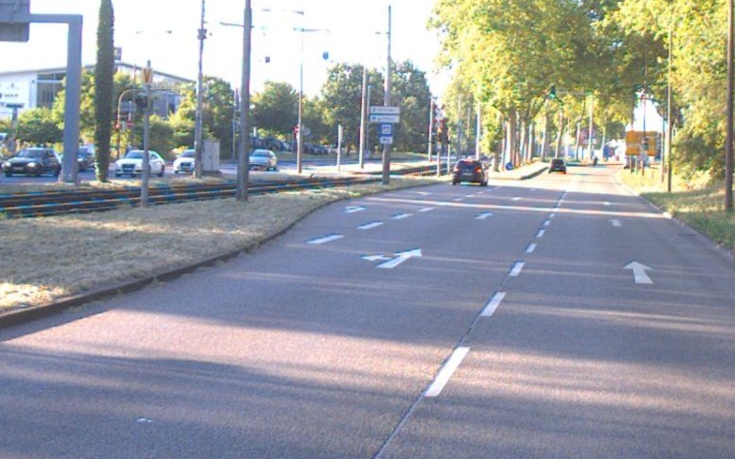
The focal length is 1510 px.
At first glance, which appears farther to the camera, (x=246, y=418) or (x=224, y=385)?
(x=224, y=385)

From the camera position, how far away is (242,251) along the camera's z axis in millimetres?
23447

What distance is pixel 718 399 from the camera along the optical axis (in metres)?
10.5

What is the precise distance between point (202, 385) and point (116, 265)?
8062 mm

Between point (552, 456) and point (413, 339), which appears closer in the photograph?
point (552, 456)

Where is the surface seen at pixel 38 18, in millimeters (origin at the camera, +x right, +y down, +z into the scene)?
(-11705, -7172, 53667)

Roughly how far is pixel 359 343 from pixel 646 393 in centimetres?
311

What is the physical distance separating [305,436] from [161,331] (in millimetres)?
4725

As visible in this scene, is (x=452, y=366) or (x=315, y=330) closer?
(x=452, y=366)

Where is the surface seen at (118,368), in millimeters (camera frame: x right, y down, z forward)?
(-1757, 935, 10766)

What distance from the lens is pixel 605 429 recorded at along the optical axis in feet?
29.9

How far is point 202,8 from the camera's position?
71.9 metres

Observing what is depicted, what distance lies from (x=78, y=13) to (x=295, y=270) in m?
34.9

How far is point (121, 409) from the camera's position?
903 cm

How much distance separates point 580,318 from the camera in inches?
629

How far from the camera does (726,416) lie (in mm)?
9810

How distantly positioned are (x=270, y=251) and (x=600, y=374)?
43.5 ft

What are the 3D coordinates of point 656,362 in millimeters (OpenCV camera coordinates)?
(2363, 1036, 12436)

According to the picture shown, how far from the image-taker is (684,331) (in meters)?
15.0

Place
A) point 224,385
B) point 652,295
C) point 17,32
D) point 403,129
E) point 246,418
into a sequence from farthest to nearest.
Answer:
1. point 403,129
2. point 17,32
3. point 652,295
4. point 224,385
5. point 246,418

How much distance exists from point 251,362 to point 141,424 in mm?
2669

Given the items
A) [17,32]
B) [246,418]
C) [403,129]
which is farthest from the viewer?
[403,129]

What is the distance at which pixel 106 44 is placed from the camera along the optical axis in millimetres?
56703
